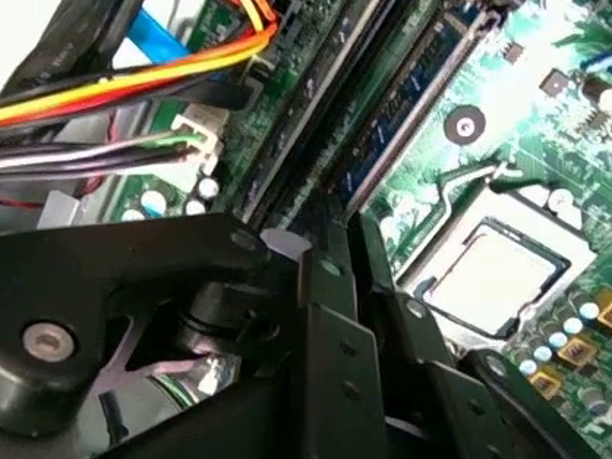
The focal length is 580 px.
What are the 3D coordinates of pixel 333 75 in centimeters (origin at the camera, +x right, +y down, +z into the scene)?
(0.7, -3.9, 15.1)

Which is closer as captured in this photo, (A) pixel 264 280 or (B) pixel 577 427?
(A) pixel 264 280

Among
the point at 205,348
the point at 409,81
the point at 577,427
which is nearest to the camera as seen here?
the point at 205,348

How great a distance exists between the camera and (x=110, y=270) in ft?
0.294

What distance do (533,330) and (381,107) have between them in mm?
98

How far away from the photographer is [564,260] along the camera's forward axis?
0.188 m

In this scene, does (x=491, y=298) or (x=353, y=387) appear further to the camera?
(x=491, y=298)

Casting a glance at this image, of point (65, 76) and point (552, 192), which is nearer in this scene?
point (65, 76)

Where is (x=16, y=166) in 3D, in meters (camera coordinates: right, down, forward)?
(-0.063, -0.014, 0.125)

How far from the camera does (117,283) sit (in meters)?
0.088

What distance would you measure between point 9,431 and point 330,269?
0.238 ft

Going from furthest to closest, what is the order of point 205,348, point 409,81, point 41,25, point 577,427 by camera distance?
point 577,427 > point 41,25 > point 409,81 > point 205,348

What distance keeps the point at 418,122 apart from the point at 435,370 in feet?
0.250

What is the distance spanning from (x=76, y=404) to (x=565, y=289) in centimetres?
17.0

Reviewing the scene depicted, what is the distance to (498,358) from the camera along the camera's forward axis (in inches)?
5.02

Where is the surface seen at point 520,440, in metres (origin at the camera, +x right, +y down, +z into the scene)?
(0.041, 0.040, 0.109)

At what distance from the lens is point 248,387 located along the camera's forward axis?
8.6 centimetres

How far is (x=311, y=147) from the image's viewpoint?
0.173m

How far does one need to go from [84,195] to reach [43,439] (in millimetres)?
139

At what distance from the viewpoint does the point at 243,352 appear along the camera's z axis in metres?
0.113

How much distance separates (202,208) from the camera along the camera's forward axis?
0.574 ft

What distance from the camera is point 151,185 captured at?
0.591ft

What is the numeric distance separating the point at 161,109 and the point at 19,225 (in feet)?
0.269
